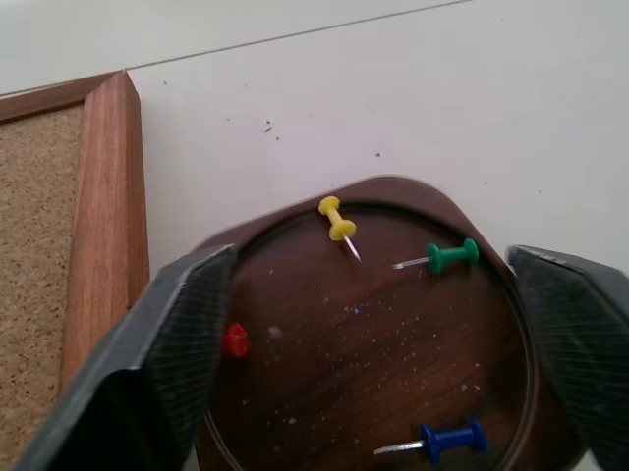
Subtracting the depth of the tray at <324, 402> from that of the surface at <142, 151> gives 7cm.
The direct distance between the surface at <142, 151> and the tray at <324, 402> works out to 13cm.
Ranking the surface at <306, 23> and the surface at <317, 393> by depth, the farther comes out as the surface at <306, 23>.
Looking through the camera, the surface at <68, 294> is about 11cm away.
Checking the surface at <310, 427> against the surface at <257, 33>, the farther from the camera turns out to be the surface at <257, 33>.
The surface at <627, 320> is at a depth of 6cm.
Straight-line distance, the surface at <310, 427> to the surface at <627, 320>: 7cm.
